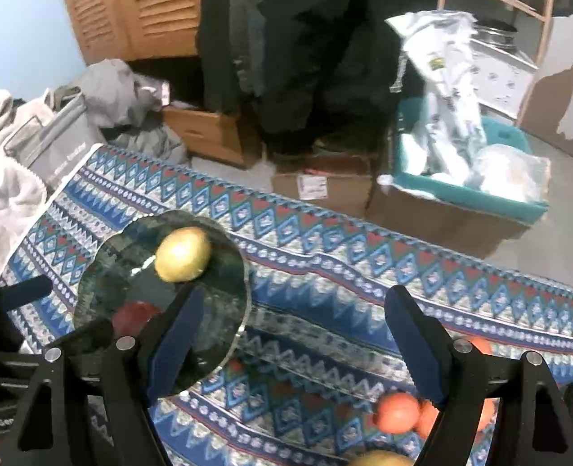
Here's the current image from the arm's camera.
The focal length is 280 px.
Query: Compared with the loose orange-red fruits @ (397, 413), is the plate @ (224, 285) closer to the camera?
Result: no
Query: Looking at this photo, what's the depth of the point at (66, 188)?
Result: about 42.9 centimeters
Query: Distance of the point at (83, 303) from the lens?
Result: about 28.2 centimeters
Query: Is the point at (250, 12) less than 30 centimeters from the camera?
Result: no
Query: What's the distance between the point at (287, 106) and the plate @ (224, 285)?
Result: about 37.1 centimeters
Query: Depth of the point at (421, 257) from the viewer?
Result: about 31.4 centimeters
